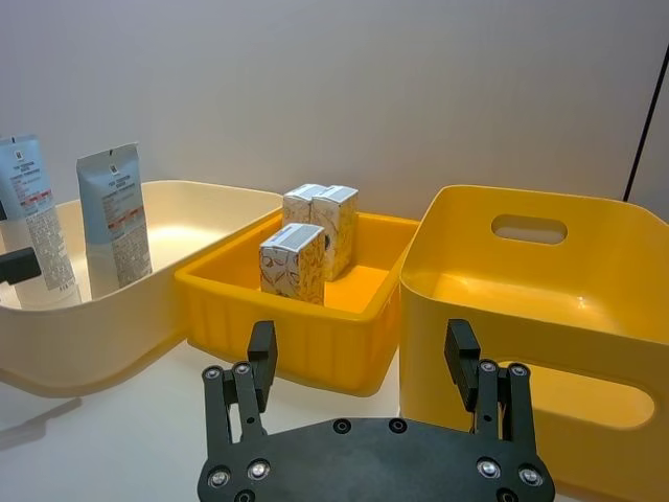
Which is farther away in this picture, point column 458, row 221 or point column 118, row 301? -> point column 458, row 221
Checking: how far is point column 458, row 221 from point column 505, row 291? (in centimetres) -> 9.9
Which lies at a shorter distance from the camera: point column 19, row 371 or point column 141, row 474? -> point column 141, row 474
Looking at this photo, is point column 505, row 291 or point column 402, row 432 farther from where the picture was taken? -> point column 505, row 291
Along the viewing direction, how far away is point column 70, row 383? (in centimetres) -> 31.2
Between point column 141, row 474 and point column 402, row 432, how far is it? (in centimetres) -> 22.4
